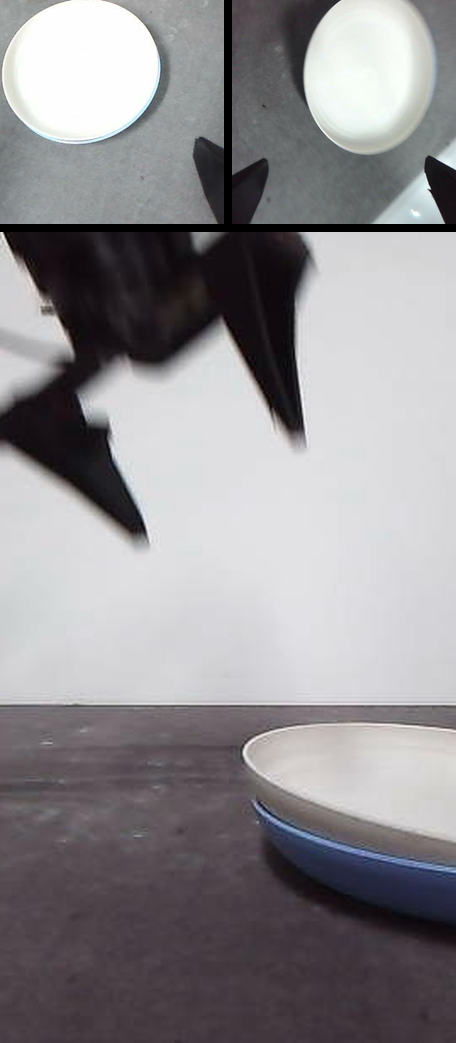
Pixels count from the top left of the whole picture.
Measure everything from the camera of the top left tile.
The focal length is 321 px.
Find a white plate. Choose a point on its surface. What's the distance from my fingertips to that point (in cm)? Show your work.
Where the fingertips would meet: at (78, 148), depth: about 12.3 cm
White plate: at (82, 70), depth: about 44.0 cm
Ahead = object depth - fingertip depth = 44.0 - 12.3 = 31.7 cm
Right of the fingertips: about 0.8 cm
Down from the fingertips: about -3.1 cm
Straight-line distance = sqrt(ahead^2 + right^2 + down^2) = sqrt(31.7^2 + 0.8^2 + (-3.1)^2) = 31.9 cm
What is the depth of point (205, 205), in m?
0.332
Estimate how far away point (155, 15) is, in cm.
46.2
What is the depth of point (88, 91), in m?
0.424
